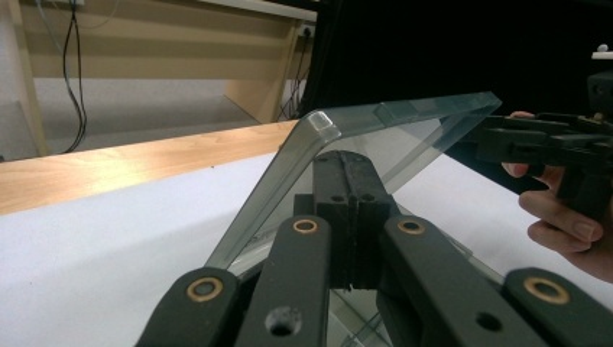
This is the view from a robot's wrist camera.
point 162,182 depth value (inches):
11.8
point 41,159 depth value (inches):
12.2
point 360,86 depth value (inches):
53.1
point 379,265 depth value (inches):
3.1
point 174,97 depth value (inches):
80.0
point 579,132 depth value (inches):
9.6
